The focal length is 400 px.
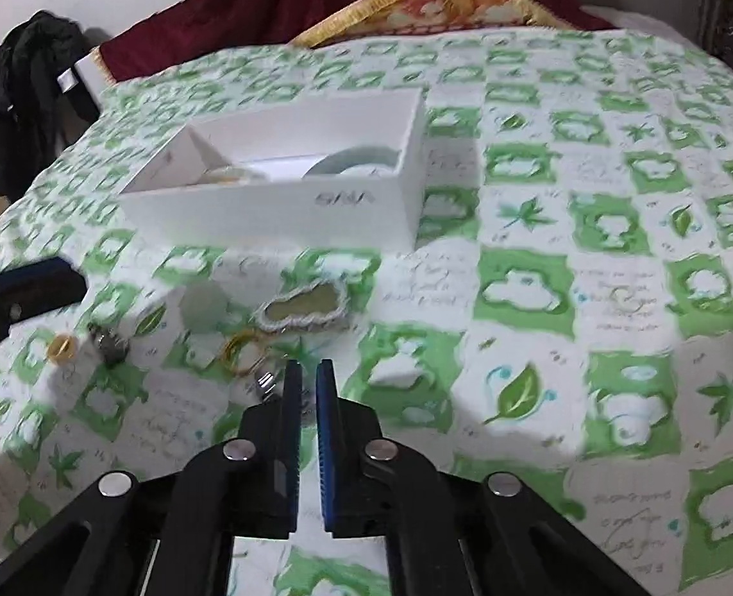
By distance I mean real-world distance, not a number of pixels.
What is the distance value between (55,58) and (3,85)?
16.6 cm

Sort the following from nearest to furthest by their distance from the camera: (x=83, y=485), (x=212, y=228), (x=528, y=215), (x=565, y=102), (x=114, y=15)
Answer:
(x=83, y=485) < (x=528, y=215) < (x=212, y=228) < (x=565, y=102) < (x=114, y=15)

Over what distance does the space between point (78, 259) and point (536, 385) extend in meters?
0.322

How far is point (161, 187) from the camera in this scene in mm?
248

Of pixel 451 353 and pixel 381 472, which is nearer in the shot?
pixel 381 472

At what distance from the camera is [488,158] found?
0.225m

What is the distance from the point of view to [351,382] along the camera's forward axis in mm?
153

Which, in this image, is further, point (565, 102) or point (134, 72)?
point (134, 72)

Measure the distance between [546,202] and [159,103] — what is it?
56.0cm

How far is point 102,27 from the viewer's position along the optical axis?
2.386 feet

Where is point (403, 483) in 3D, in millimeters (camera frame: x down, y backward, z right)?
(36, -72, 8)

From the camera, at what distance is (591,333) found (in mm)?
142

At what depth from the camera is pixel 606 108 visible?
0.235 metres

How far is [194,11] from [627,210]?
22.25 inches

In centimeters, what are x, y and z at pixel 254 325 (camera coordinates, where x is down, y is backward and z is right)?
(1.3, -18.1, -5.3)

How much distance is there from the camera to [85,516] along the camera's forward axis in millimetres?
50

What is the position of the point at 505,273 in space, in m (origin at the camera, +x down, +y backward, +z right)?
(-0.010, -0.170, 0.063)

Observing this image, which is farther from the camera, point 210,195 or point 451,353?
point 210,195

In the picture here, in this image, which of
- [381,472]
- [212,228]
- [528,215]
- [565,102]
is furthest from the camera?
[565,102]

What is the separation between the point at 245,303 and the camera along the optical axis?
0.191 m

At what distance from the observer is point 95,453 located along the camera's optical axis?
14.4 cm

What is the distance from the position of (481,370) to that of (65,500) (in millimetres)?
193

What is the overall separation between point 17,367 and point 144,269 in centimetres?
12.3
